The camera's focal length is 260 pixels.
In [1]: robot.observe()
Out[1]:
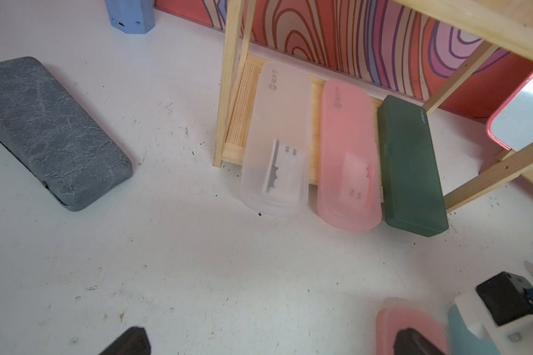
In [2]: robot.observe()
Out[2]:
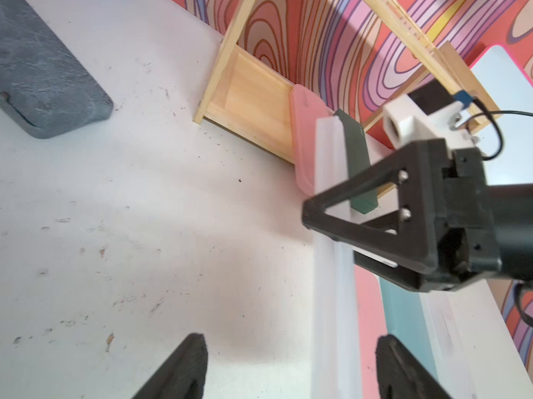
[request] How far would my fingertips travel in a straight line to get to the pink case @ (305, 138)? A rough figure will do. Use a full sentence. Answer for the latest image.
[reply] Measured at the fingertips, my distance to the pink case @ (305, 138) is 316 mm.
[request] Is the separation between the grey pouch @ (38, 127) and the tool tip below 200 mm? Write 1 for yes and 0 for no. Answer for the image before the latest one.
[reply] 0
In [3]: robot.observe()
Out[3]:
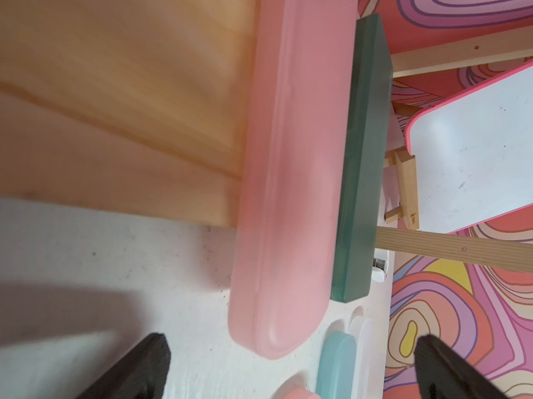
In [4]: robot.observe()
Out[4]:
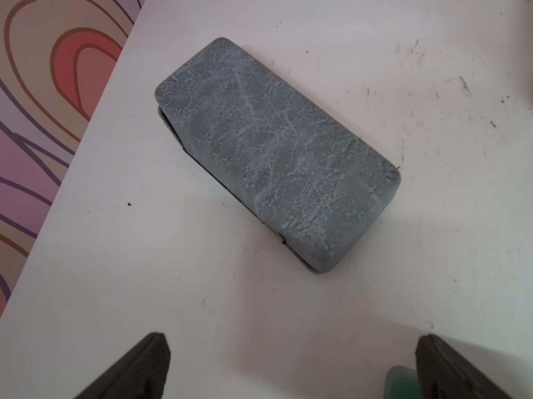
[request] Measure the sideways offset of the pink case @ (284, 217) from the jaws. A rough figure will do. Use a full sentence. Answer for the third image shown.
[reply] Laterally, the pink case @ (284, 217) lies away from the gripper tips by 5 mm to the left.
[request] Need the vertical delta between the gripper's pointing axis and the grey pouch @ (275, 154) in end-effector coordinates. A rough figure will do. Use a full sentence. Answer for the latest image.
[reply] In the eye-in-hand camera, the up/down gap between the gripper's aim and the grey pouch @ (275, 154) is 48 mm up.
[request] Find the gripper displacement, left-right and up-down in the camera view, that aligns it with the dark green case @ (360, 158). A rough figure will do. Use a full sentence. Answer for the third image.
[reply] The end effector points straight at the dark green case @ (360, 158) after shifting 45 mm to the right and 35 mm up.
